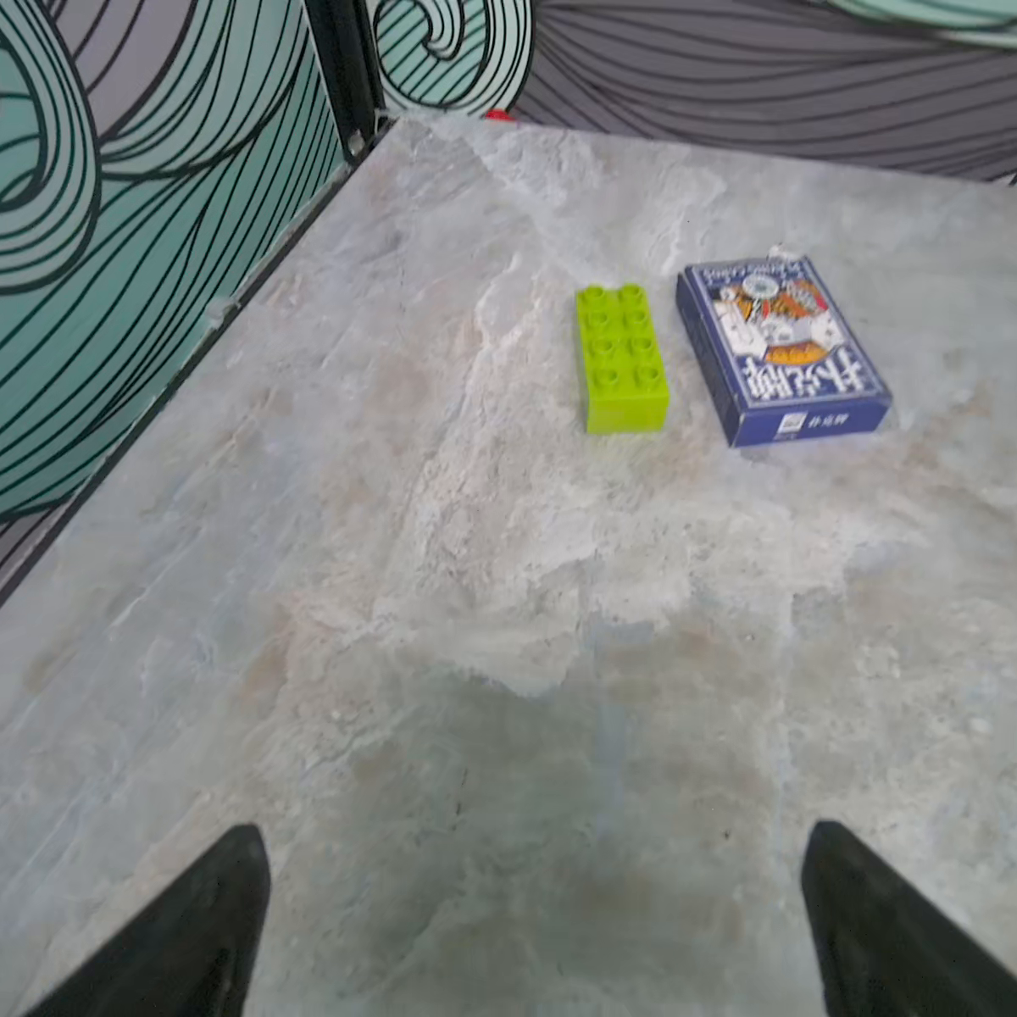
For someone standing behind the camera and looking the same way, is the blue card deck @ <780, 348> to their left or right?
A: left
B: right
B
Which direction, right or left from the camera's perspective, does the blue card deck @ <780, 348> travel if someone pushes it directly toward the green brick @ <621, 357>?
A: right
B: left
B
